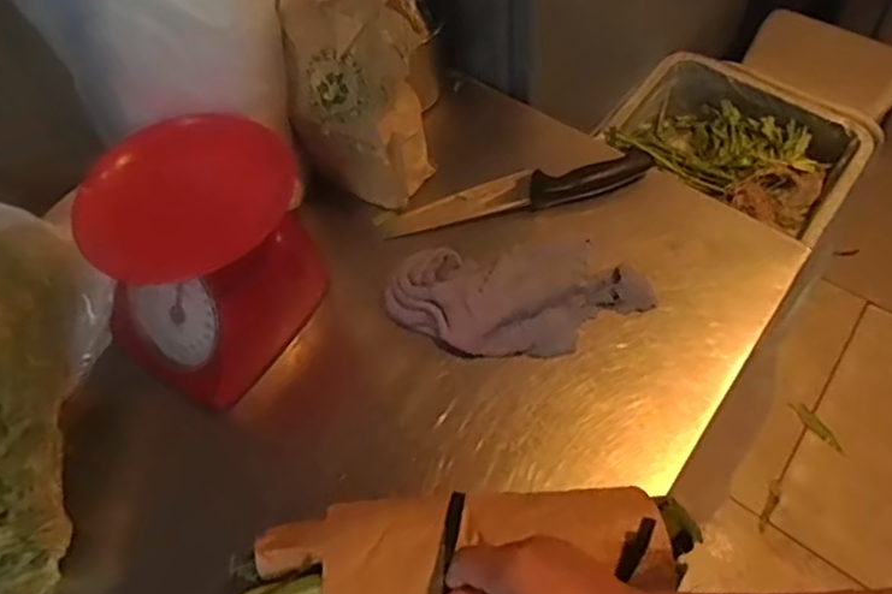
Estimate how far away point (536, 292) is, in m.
0.613
